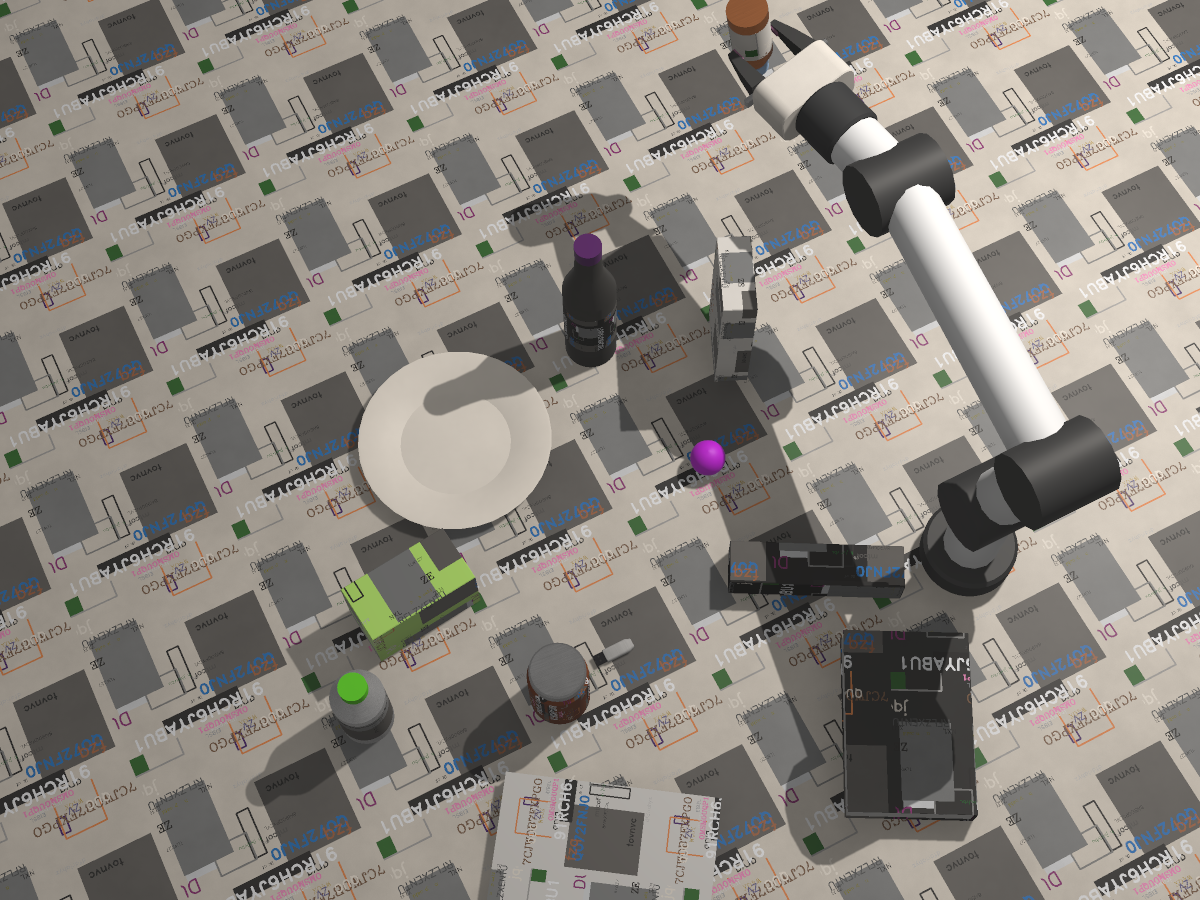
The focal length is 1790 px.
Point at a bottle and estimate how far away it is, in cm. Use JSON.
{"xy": [589, 305], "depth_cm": 194.5}
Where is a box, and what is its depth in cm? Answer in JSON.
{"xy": [732, 308], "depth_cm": 190.9}
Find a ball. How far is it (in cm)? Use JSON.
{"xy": [707, 457], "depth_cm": 199.2}
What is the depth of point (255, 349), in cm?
209.2
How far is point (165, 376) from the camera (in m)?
2.080
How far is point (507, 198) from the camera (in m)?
2.169
